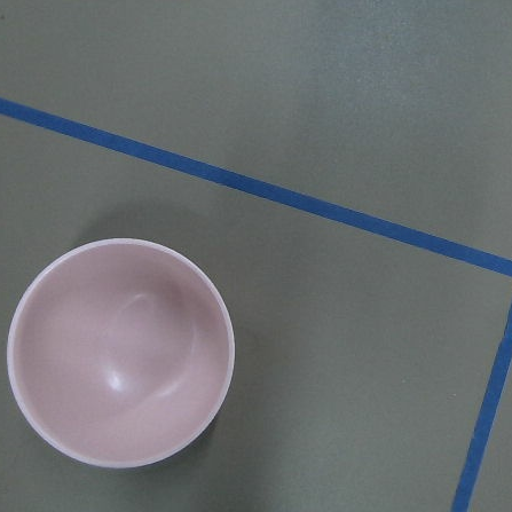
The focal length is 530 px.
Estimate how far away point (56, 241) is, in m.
0.344
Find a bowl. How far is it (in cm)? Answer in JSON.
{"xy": [120, 340], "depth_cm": 33.0}
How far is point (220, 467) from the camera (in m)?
0.337
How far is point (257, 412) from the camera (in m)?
0.339
